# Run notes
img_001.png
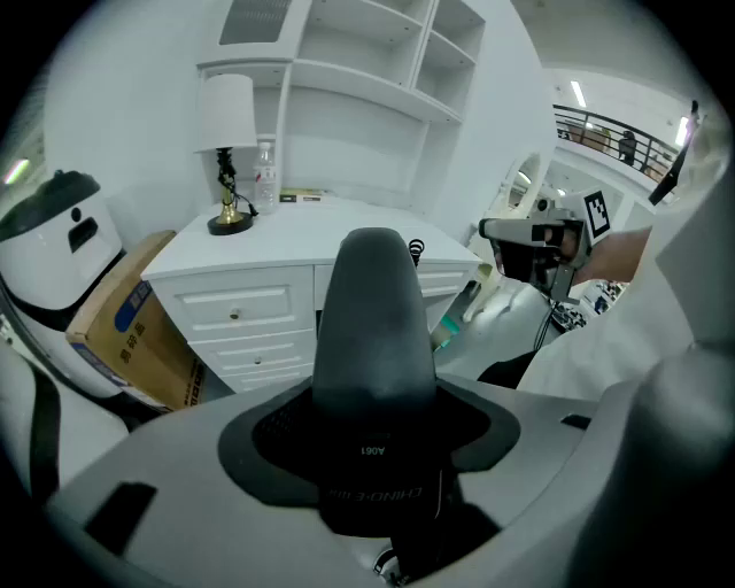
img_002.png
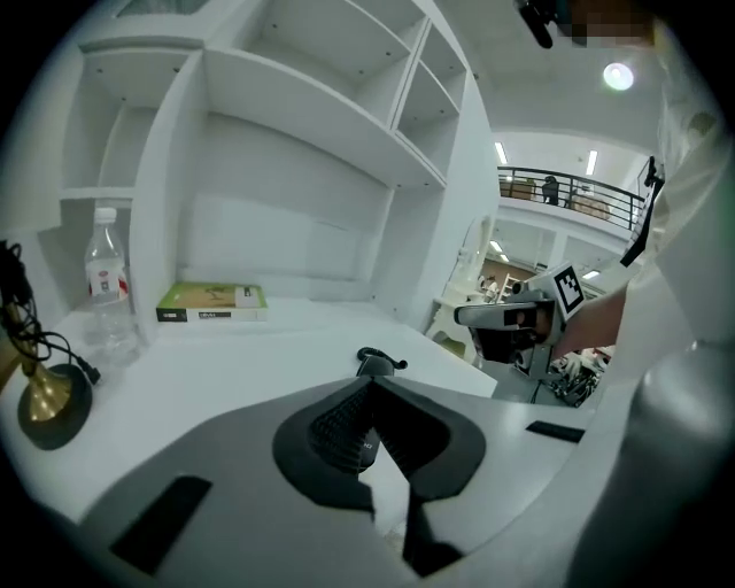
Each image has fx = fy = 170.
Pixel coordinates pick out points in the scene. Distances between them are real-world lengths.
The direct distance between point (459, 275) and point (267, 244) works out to 138.1 centimeters.
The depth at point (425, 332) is 135.5 centimeters.
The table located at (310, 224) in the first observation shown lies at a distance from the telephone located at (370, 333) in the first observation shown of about 47.4 centimeters.
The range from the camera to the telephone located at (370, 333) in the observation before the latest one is 9.6 centimeters.
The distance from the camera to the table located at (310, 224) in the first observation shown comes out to 47.6 centimeters.
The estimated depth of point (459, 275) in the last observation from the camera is 134.5 centimeters.
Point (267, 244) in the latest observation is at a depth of 45.7 centimeters.
